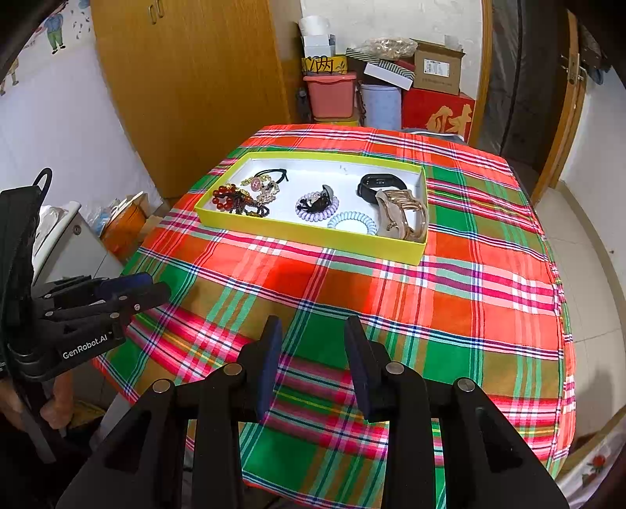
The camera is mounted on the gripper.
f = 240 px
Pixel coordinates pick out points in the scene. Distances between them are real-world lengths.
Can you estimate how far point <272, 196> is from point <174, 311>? 7.8 inches
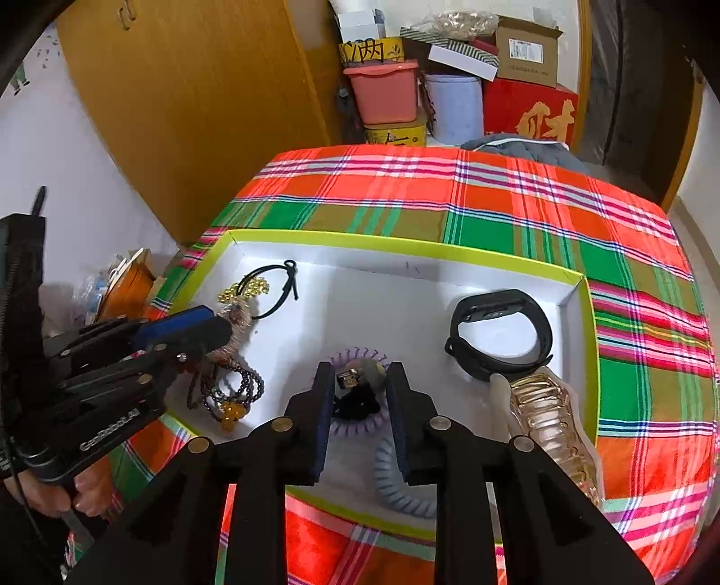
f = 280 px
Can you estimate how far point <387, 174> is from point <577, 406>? 10.6 inches
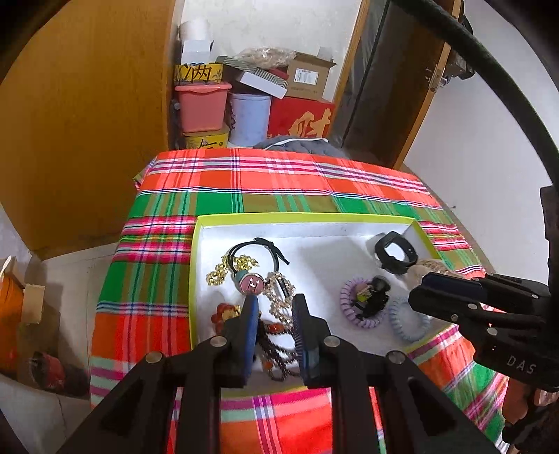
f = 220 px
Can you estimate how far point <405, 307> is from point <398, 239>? 3.8 inches
